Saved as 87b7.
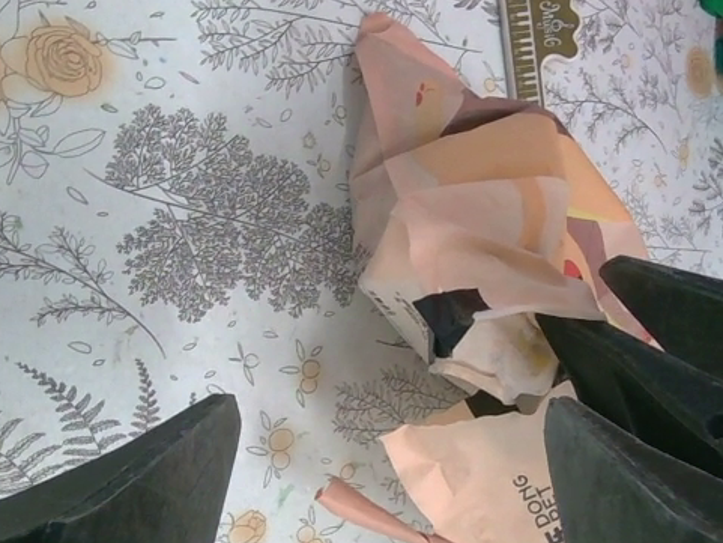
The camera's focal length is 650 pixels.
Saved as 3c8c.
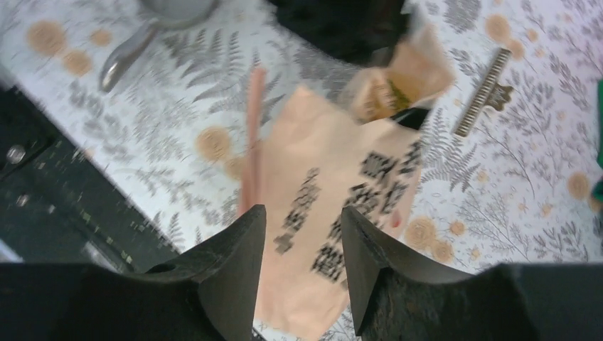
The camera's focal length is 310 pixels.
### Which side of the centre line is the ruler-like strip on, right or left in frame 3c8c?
right

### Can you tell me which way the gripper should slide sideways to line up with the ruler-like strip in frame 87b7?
right

